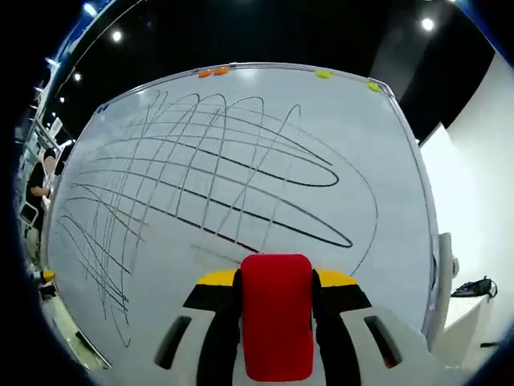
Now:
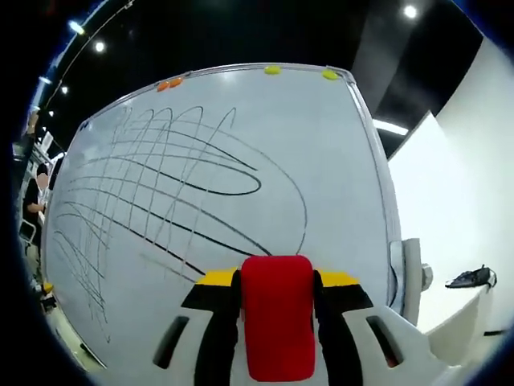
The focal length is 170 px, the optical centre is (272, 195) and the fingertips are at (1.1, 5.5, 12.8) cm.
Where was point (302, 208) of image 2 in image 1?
[373, 202]
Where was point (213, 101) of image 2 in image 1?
[272, 94]
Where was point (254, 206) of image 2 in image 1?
[335, 198]
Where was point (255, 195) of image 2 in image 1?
[334, 187]
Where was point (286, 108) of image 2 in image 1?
[345, 114]
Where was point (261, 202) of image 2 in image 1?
[340, 194]
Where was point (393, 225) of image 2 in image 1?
[433, 222]
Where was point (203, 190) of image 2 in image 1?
[281, 179]
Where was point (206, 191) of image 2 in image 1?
[284, 181]
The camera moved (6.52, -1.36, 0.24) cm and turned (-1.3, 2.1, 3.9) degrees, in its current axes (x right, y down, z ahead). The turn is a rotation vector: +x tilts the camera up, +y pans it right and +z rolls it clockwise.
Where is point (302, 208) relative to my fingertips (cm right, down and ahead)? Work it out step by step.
In image 1: (373, 202)
Lens distortion: too large to triangulate
Estimated depth ≈ 14.2 cm
Right of the camera = (x - centre x) * depth / focal length = (302 - 272) * 14.2 / 170 = 2.5 cm
Down from the camera = (y - centre y) * depth / focal length = (208 - 195) * 14.2 / 170 = 1.1 cm
From the fingertips = (right, down, depth) - fingertips = (2.5, 1.1, 14.2) - (1.1, 5.5, 12.8) = (1.4, -4.4, 1.4) cm
Between the fingers? no
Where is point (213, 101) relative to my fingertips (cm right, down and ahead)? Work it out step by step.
In image 1: (272, 94)
Lens distortion: too large to triangulate
Estimated depth ≈ 20.3 cm
Right of the camera ≈ -8.3 cm
Down from the camera ≈ -13.2 cm
From the fingertips = (right, down, depth) - fingertips = (-8.3, -13.2, 20.3) - (1.1, 5.5, 12.8) = (-9.4, -18.7, 7.5) cm
Between the fingers? no
